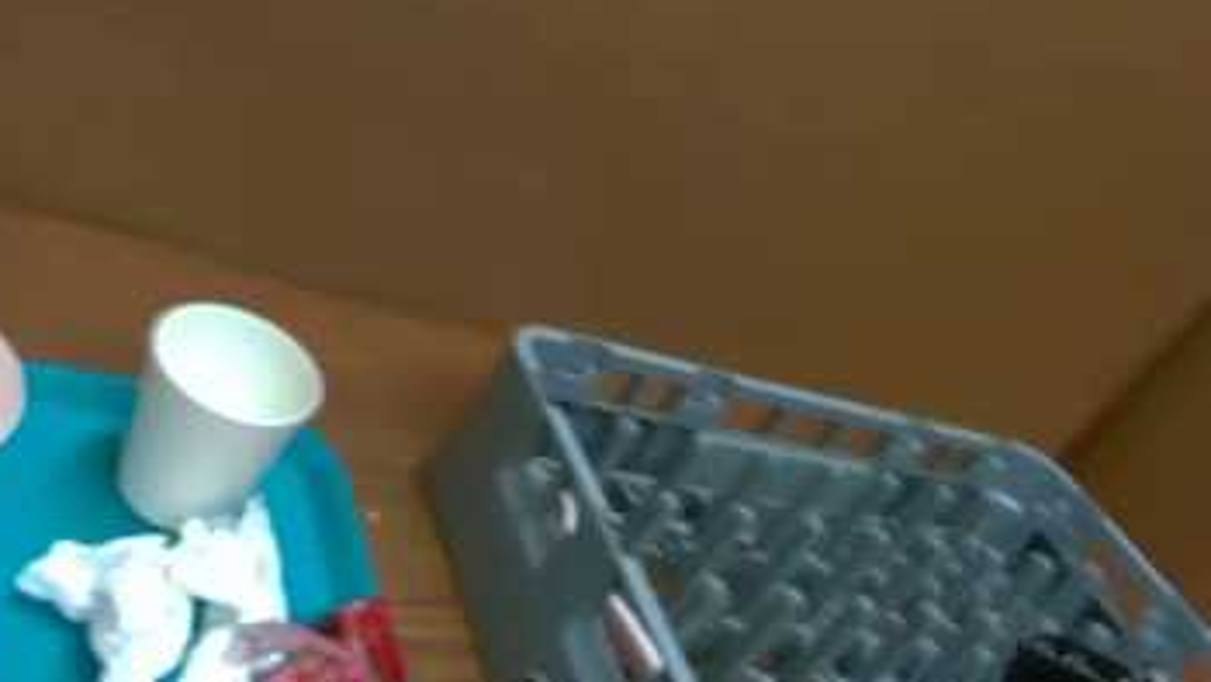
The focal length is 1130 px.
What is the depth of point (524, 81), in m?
0.69
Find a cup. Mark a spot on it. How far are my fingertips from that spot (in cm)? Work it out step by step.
Where the fingertips would meet: pixel (457, 677), depth ≈ 9.5 cm
Cup: pixel (230, 358), depth ≈ 51.0 cm
Ahead = object depth - fingertip depth = 51.0 - 9.5 = 41.5 cm
Right of the fingertips ≈ -10.7 cm
Down from the fingertips ≈ 0.2 cm
Distance = √(ahead² + right² + down²) = √(41.5² + (-10.7)² + 0.2²) = 42.9 cm
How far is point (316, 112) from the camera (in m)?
0.67
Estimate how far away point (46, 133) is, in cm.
63.2
